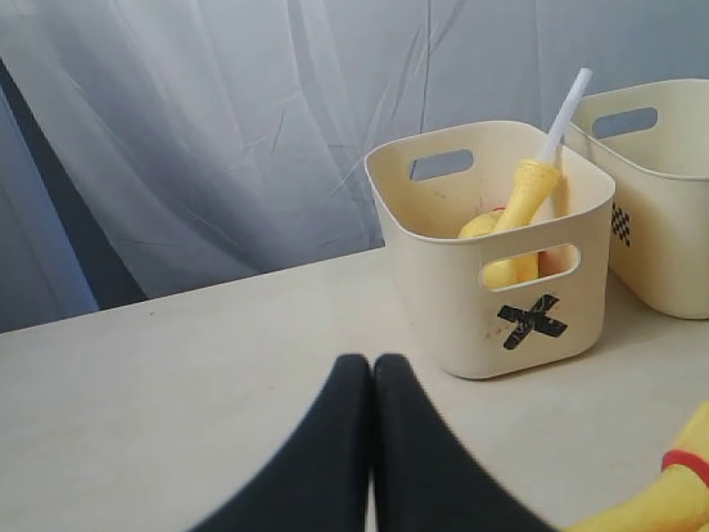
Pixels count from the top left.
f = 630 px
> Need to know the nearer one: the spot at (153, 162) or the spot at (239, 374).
The spot at (239, 374)
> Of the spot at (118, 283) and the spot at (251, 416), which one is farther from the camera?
The spot at (118, 283)
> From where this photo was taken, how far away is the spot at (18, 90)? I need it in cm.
89.0 centimetres
